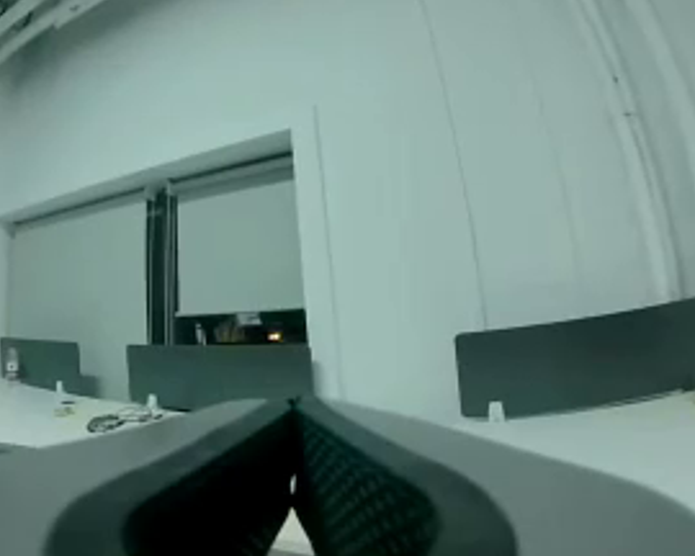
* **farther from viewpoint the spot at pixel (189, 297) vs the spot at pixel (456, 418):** spot at pixel (189, 297)
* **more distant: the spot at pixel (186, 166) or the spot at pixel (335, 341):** spot at pixel (186, 166)
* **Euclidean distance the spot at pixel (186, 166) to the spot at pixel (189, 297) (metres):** 0.59
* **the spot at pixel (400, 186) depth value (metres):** 1.27
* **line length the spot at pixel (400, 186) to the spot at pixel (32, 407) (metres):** 1.67
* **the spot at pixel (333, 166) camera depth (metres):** 1.33
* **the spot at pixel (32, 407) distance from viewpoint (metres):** 1.27
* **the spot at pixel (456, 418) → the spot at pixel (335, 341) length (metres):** 0.45
